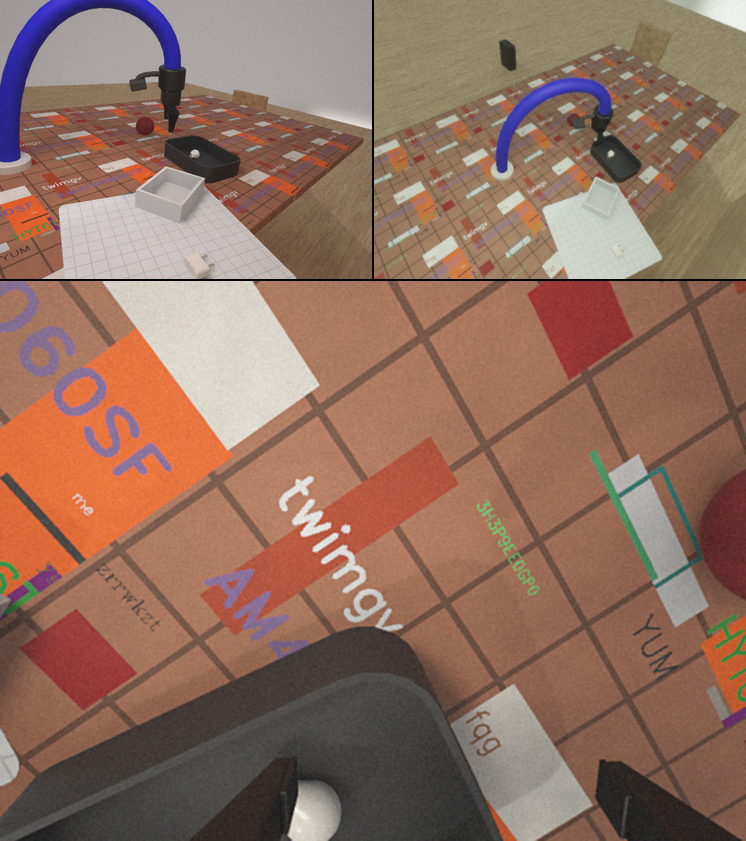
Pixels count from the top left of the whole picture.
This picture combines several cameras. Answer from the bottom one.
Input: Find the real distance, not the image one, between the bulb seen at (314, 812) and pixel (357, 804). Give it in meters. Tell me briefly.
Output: Roughly 0.037 m in a straight line.
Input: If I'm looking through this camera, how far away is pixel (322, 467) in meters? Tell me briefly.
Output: Maybe 0.193 m.
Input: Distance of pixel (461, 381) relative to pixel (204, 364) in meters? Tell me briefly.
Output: approx 0.105 m
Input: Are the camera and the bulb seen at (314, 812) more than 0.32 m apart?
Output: No.
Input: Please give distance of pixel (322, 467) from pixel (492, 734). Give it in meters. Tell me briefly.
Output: About 0.162 m.
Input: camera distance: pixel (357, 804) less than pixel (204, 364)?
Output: No.
